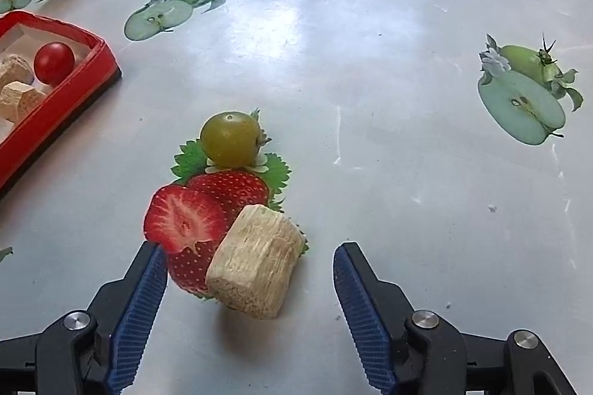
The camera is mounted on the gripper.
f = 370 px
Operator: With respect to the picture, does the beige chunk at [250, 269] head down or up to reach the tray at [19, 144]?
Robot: up
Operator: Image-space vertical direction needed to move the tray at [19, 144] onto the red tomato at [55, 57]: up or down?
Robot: up
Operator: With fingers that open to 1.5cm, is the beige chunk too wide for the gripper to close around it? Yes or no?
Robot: yes
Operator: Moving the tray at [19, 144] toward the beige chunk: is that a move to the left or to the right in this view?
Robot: right
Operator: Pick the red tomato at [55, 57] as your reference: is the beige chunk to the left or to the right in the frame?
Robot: right
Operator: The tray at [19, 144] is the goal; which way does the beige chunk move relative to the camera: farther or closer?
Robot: farther
